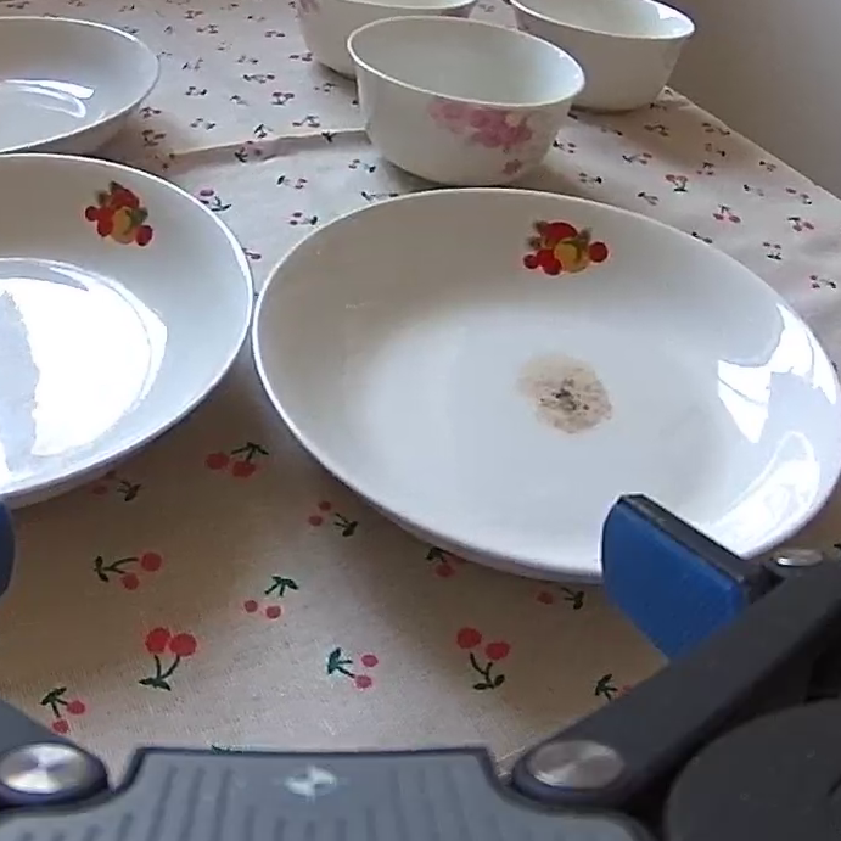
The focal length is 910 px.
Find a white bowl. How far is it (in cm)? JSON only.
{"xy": [458, 104], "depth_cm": 35.8}
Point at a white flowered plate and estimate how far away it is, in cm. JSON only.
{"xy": [492, 362], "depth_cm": 29.5}
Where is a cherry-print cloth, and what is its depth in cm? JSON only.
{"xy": [214, 593], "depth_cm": 21.9}
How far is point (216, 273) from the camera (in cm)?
29.4
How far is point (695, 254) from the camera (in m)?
0.311
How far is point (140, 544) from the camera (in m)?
0.230
